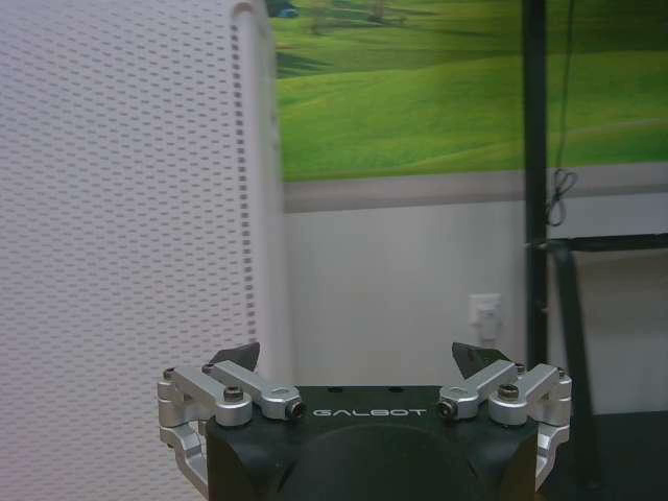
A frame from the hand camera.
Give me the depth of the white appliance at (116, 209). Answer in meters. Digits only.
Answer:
0.618
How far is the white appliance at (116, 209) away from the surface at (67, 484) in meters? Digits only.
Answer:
0.450
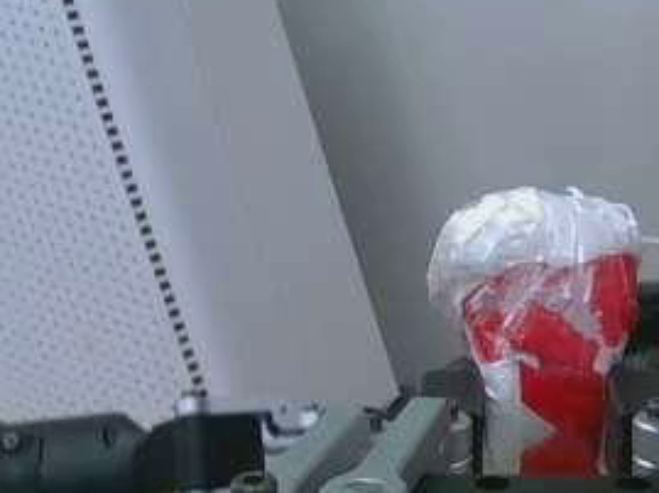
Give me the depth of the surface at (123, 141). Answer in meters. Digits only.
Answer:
0.922
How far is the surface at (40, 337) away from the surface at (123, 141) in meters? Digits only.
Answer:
0.255
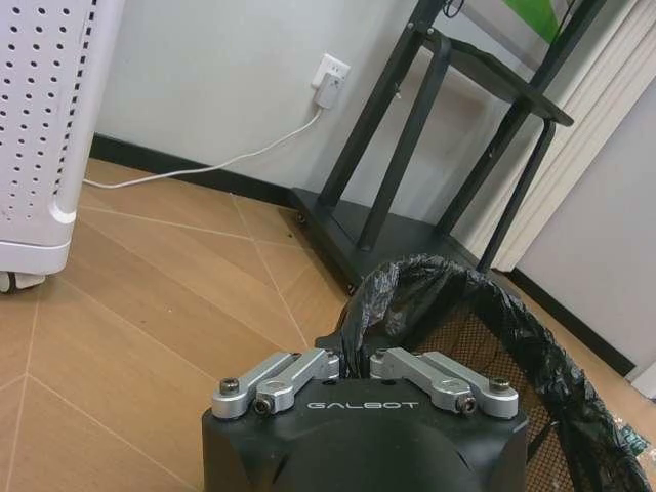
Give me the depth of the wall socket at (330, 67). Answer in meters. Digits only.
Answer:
1.019
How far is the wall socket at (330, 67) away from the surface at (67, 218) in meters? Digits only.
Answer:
0.760
